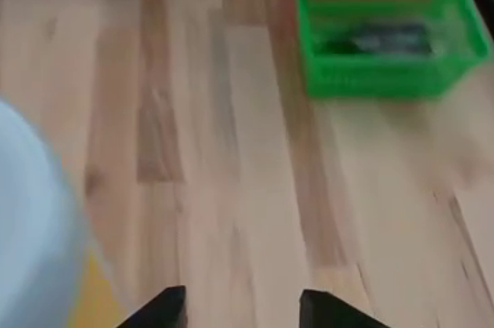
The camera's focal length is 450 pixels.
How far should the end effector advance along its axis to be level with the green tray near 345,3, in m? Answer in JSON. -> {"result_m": 0.390}
